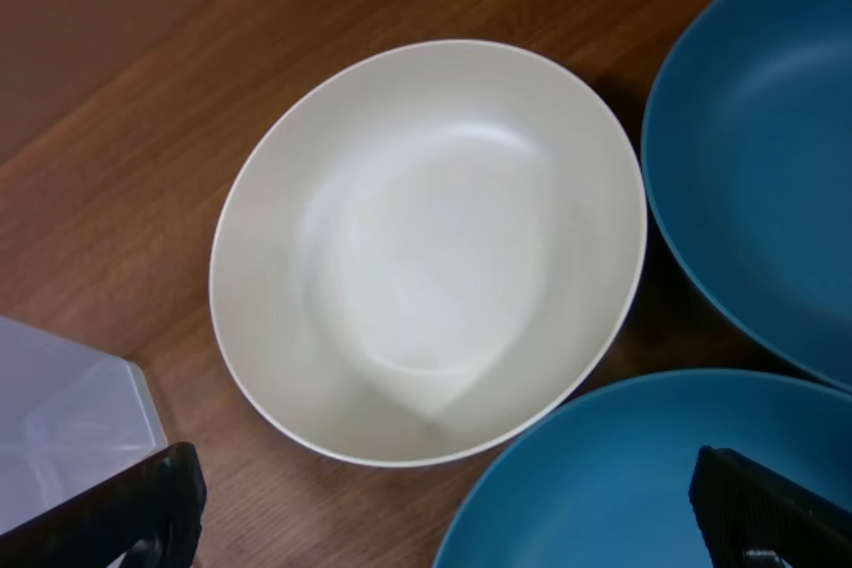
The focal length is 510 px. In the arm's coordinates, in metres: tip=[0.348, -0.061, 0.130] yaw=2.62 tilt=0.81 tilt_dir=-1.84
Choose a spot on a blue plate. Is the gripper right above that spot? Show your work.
Blue plate: at (579, 502)
Going straight down, the gripper lands at: (530, 470)
Error right in the picture ~ 0.016 m
Error up in the picture ~ -0.013 m
Picture right, in the arm's axes = (cos(yaw), sin(yaw)) = (cos(2.62), sin(2.62)) = (-0.867, 0.498)
Picture up, in the arm's axes = (-sin(yaw), cos(yaw)) = (-0.498, -0.867)
Move = error right * picture right + error up * picture up = 0.016 * (-0.867, 0.498) + (-0.013) * (-0.498, -0.867) = (-0.007, 0.019) m
Target = tip + move = (0.348, -0.061) + (-0.007, 0.019) = (0.341, -0.042) m
Length of the move = sqrt((-0.007)**2 + 0.019**2) = 0.02025 m
Lined up (within 0.02 m)? 0.02025 >= 0.02, so no
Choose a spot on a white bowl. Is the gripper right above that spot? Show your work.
White bowl: at (431, 231)
Going straight down, the gripper lands at: (530, 470)
Error right in the picture ~ -0.054 m
Error up in the picture ~ 0.120 m
Picture right, in the arm's axes = (cos(yaw), sin(yaw)) = (cos(2.62), sin(2.62)) = (-0.867, 0.498)
Picture up, in the arm's axes = (-sin(yaw), cos(yaw)) = (-0.498, -0.867)
Move = error right * picture right + error up * picture up = -0.054 * (-0.867, 0.498) + 0.120 * (-0.498, -0.867) = (-0.013, -0.131) m
Target = tip + move = (0.348, -0.061) + (-0.013, -0.131) = (0.335, -0.192) m
Length of the move = sqrt((-0.013)**2 + (-0.131)**2) = 0.132 m
Lined up (within 0.02 m)? 0.132 >= 0.02, so no
